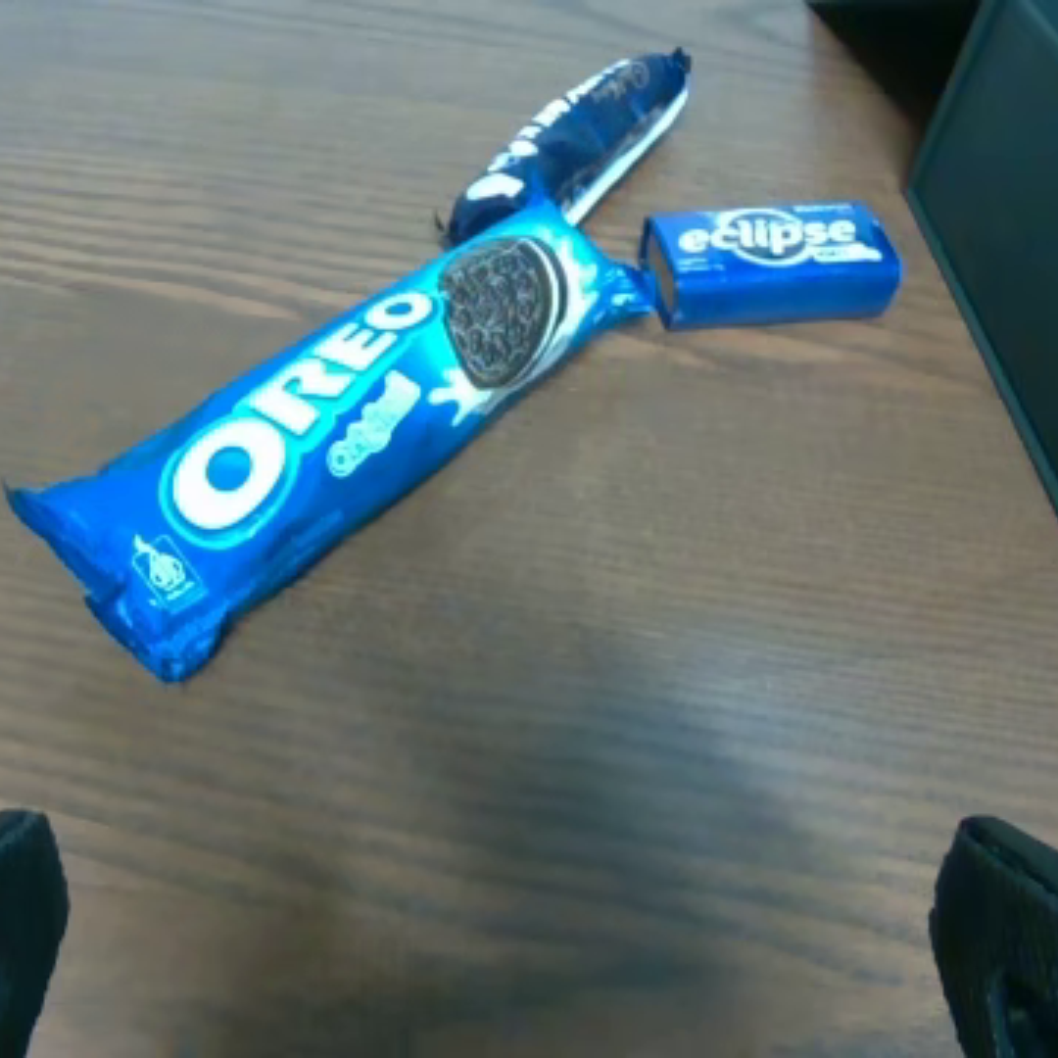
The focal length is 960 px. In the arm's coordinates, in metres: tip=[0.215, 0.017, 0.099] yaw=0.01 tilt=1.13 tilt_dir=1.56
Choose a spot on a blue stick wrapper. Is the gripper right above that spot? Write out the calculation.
Blue stick wrapper: pixel (207, 515)
Where the gripper would land: below the picture
Error right in the picture ≈ -0.060 m
Error up in the picture ≈ 0.104 m
Picture right, in the arm's axes = (cos(yaw), sin(yaw)) = (cos(0.01), sin(0.01)) = (1.000, 0.010)
Picture up, in the arm's axes = (-sin(yaw), cos(yaw)) = (-0.010, 1.000)
Move = error right * picture right + error up * picture up = -0.060 * (1.000, 0.010) + 0.104 * (-0.010, 1.000) = (-0.061, 0.103) m
Target = tip + move = (0.215, 0.017) + (-0.061, 0.103) = (0.154, 0.120) m
Length of the move = sqrt((-0.061)^2 + 0.103^2) = 0.120 m
Lined up (within 0.02 m)? 0.120 >= 0.02, so no
